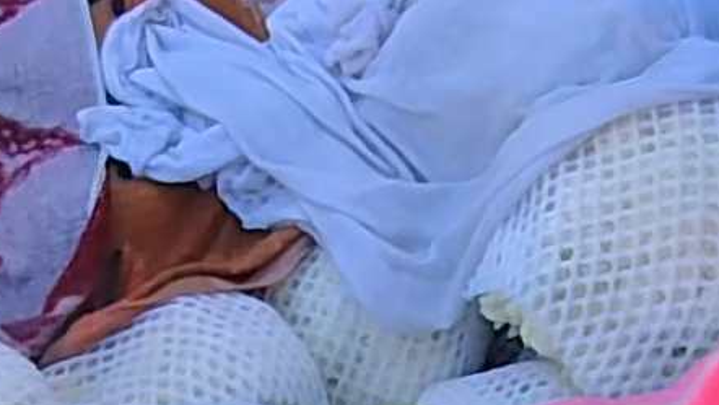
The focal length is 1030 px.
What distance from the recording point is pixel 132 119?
0.929m

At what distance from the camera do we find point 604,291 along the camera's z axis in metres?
0.617

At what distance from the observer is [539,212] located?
0.656 metres

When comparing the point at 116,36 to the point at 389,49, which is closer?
the point at 389,49

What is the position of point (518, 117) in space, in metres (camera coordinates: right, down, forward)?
(0.115, -0.061, 0.735)

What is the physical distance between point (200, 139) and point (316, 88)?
10.7 cm

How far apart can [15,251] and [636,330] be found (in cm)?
49.2

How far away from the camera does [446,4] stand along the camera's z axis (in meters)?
0.800

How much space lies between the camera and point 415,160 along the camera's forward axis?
81.4 cm

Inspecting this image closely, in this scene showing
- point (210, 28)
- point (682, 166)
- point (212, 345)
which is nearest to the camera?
point (682, 166)

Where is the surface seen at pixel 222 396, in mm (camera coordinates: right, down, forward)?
(-86, 122, 674)

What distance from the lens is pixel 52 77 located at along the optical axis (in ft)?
3.236

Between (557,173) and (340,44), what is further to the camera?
(340,44)

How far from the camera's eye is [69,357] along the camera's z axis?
75.8cm

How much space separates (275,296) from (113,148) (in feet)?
0.700

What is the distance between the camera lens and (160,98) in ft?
3.134

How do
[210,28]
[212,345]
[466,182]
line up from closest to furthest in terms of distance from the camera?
1. [212,345]
2. [466,182]
3. [210,28]

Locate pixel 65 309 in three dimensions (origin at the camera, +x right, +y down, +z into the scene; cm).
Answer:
(-22.1, 8.0, 80.8)

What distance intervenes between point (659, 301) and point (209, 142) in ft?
1.356

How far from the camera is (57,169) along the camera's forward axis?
90.2 cm

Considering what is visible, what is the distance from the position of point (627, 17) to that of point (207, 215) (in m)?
0.384

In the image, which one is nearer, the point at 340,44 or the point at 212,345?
the point at 212,345

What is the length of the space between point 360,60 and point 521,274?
1.027 ft
